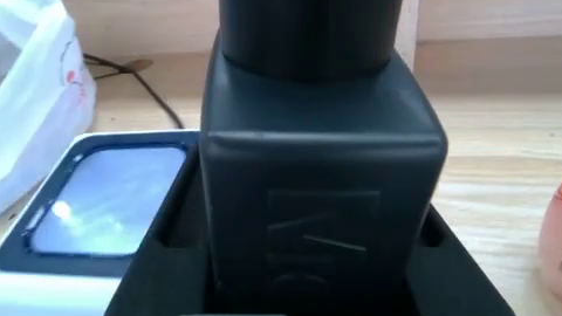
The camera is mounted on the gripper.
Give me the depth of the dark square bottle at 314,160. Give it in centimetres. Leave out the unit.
5.8

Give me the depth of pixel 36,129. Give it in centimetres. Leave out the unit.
27.5

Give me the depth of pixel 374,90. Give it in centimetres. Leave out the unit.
6.7

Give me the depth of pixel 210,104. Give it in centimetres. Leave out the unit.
6.4

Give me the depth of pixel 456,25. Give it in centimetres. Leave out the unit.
42.6

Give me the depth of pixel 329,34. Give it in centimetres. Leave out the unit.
6.3

